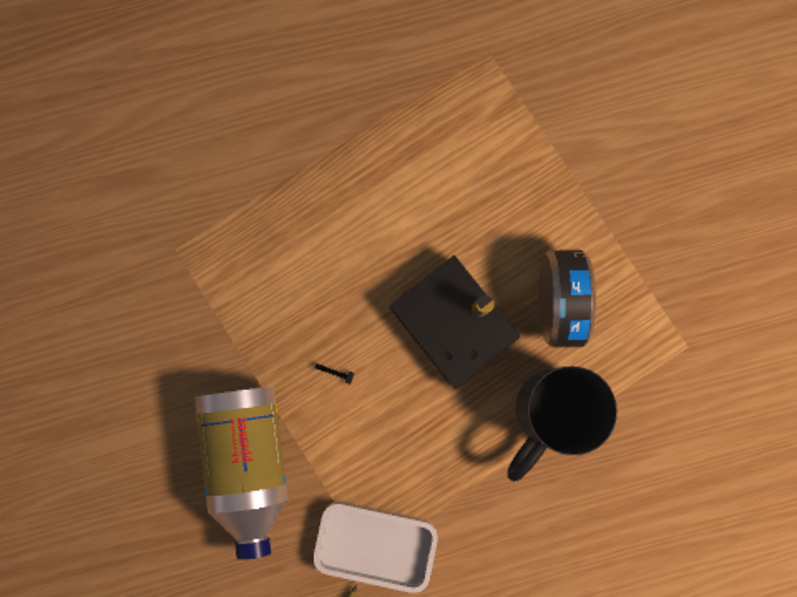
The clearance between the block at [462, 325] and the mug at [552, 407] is 0.035 m.
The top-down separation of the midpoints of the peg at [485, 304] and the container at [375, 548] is 0.229 m.
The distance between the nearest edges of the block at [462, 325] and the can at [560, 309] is 0.022 m.
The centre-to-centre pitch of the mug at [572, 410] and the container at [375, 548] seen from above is 0.202 m.
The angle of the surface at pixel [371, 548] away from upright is 90°.
